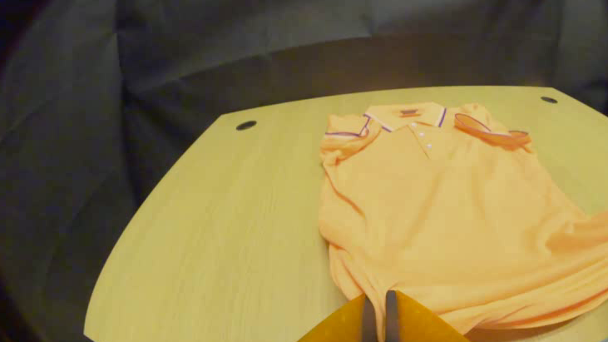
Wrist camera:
What's the distance from my viewpoint to the collar at pixel column 411, row 117? Give it in centimetres. Reply in plain English.
51.2 cm or so.
How far away does the spot at column 371, row 109 sit from the point where this was shot? Give it in centimetres. Reply in plain English.
Estimated at 58.4 cm.
Is the wooden table at pixel column 221, row 247 nearer to the camera than the orange polo shirt at pixel column 445, row 215, or the other way round? Reply in plain English.
The orange polo shirt, I think.
what is distance of the spot at column 404, row 205 to the camera
Give it in centimetres. Reply in plain English.
The depth is 31.1 cm.
Find which of the spot at column 462, row 108 and the spot at column 325, row 42 lies farther from the camera. Reply in plain English.
The spot at column 325, row 42 lies farther out.
